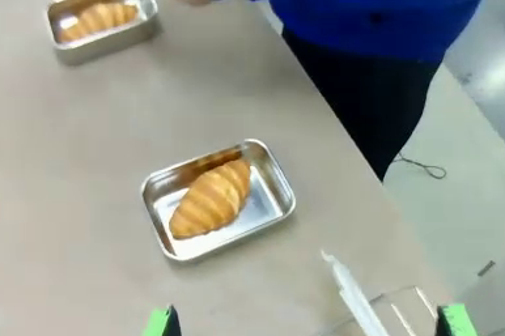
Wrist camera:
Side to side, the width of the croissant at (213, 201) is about 7.5 cm.
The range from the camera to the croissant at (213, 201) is 61.6 cm.
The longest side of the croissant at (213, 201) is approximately 11.5 cm.
